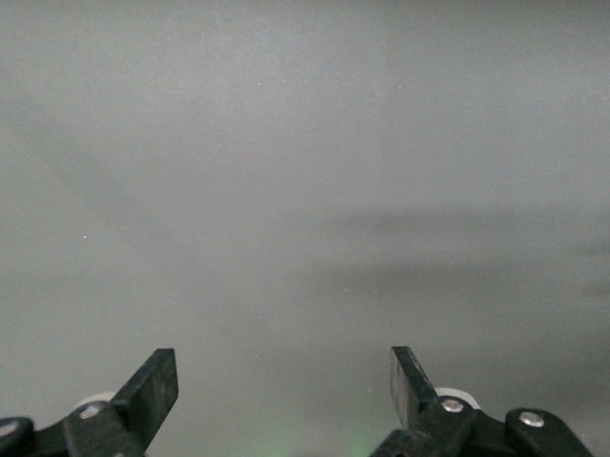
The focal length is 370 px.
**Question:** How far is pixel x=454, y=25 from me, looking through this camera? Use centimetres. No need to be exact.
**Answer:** 45

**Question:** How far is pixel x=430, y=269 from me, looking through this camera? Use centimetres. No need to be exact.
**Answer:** 54

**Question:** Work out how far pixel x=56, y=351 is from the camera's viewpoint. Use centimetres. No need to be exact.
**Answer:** 60

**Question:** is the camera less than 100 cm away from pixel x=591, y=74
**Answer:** yes

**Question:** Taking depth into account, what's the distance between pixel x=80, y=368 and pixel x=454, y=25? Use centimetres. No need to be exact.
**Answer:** 75

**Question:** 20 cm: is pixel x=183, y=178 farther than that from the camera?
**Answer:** yes

